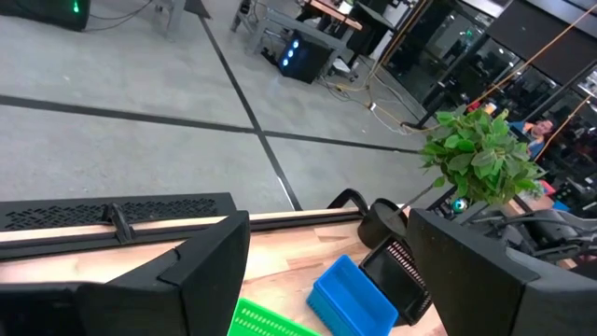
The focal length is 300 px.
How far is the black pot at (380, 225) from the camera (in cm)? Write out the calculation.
True size ≈ 9.5 cm
Edge pixels: (366, 216), (399, 236)
Apparent size = √((399 - 366)² + (236 - 216)²) = 39 px
Distance from the camera = focal length × true size / apparent size = 300 × 9.5 / 39 = 73.1 cm
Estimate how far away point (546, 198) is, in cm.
208.8
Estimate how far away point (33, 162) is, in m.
1.275
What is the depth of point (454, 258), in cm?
7.9
